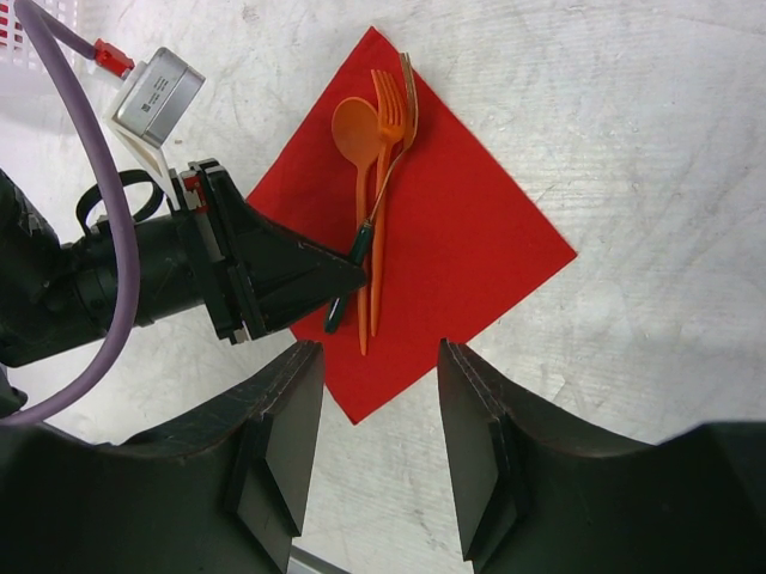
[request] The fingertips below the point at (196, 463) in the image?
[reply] no
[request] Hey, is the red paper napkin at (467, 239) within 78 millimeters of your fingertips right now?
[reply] no
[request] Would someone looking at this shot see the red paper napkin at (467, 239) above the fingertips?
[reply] yes
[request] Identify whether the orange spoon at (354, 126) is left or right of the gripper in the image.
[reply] left
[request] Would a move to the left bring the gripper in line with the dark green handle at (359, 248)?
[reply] yes
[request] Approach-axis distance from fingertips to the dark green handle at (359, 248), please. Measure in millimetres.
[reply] approximately 142 millimeters
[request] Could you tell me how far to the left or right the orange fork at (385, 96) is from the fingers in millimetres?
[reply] 6 millimeters to the right
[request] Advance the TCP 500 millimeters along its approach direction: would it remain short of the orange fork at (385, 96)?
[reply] no
